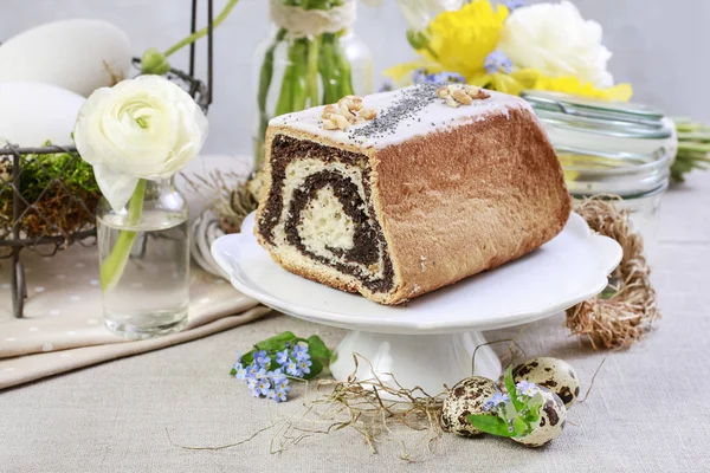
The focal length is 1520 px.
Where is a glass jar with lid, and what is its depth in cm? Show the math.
Pixel: (611, 150)
Opposite edges: (536, 90), (662, 194)
Size in the image = sqrt((662 - 536)**2 + (194 - 90)**2) = 163 px
Real size ~ 10.3 cm
Depth = focal length * real size / size in the image = 1520 * 10.3 / 163 = 96.0 cm
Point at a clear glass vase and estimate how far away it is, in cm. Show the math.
Pixel: (144, 261)
Opposite edges: (142, 337), (148, 181)
Size in the image = sqrt((148 - 142)**2 + (337 - 181)**2) = 156 px
Real size ~ 9.0 cm
Depth = focal length * real size / size in the image = 1520 * 9.0 / 156 = 87.7 cm
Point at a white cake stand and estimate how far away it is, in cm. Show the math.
Pixel: (432, 317)
Opposite edges: (244, 292), (602, 289)
Size in the image = sqrt((602 - 244)**2 + (292 - 289)**2) = 358 px
Real size ~ 19.3 cm
Depth = focal length * real size / size in the image = 1520 * 19.3 / 358 = 81.9 cm
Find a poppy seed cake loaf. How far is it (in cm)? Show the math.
Pixel: (408, 190)
Opposite edges: (259, 207), (560, 174)
Size in the image = sqrt((560 - 259)**2 + (207 - 174)**2) = 303 px
Real size ~ 16.2 cm
Depth = focal length * real size / size in the image = 1520 * 16.2 / 303 = 81.3 cm
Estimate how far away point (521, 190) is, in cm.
85.9
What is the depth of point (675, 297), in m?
0.97
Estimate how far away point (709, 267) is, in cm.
102.3
